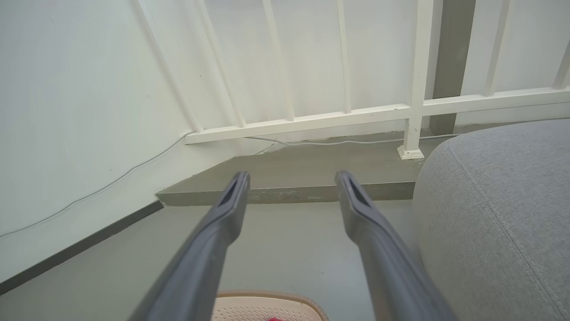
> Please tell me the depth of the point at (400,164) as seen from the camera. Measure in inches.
I'd estimate 28.3 inches.
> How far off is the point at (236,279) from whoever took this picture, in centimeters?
59.0 centimeters.
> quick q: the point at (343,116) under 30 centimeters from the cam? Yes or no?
No.
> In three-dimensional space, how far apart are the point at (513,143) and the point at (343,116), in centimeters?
My estimate is 44.7 centimeters.
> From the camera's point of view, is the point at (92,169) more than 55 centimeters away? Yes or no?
Yes.
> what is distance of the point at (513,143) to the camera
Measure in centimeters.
Around 29.8 centimeters.
